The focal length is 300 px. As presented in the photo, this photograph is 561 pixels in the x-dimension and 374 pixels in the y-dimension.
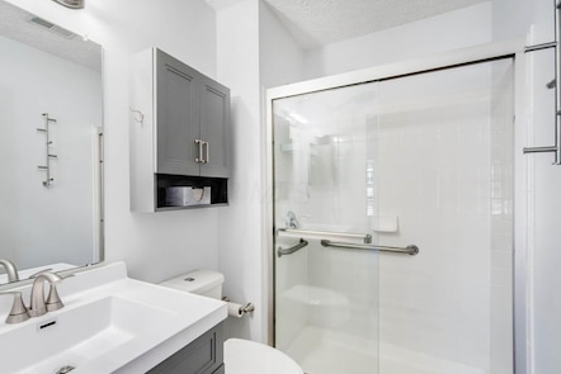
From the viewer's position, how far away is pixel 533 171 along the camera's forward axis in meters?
1.39

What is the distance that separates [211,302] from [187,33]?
152cm

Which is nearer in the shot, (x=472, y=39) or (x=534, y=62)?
(x=534, y=62)

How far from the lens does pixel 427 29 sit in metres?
2.32

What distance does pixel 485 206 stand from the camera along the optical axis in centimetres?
213

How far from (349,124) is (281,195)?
2.03 ft

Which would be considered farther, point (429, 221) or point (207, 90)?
point (429, 221)

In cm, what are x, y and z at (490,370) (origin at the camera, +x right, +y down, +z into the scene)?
(126, 114, 207)

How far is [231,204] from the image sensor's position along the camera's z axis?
1917 millimetres

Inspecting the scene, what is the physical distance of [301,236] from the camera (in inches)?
77.3

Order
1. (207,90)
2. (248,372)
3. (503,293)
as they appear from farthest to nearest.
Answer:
1. (503,293)
2. (207,90)
3. (248,372)

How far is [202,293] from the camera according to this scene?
1.51 meters

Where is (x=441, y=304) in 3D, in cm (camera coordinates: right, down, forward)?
(105, 81, 222)

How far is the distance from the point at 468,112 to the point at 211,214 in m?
1.80

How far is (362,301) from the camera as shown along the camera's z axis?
6.55ft

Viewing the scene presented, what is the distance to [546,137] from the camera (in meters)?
1.30

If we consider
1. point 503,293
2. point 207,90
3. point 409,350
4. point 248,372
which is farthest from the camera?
point 409,350

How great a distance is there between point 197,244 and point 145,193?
0.60 m

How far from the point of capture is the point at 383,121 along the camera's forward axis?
7.48 feet

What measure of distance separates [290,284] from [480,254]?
1234 mm

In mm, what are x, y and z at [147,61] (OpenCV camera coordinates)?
(-600, -561, 1245)

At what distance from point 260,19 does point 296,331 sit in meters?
2.05

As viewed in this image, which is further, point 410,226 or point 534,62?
point 410,226
